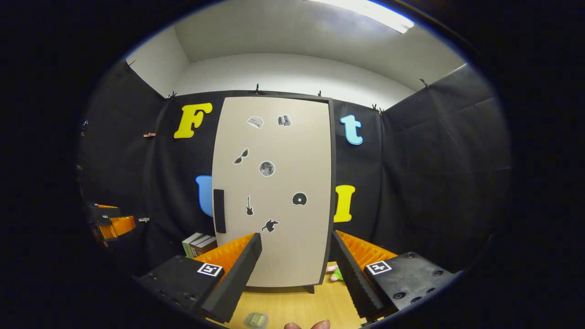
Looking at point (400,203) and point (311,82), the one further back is point (311,82).
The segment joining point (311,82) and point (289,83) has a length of 0.204 metres.
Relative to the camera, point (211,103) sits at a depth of 0.701 metres.
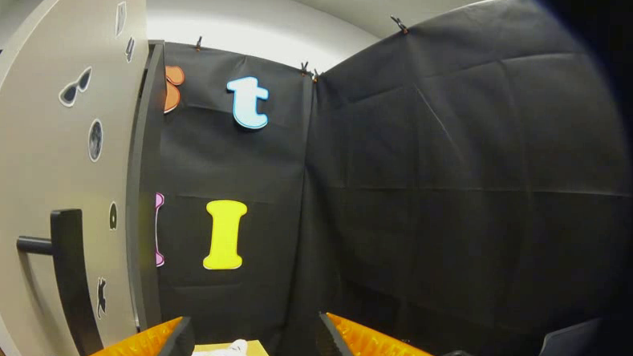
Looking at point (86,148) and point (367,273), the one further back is point (367,273).
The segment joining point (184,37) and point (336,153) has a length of 0.862 metres.
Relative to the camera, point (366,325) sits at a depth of 0.733 metres.
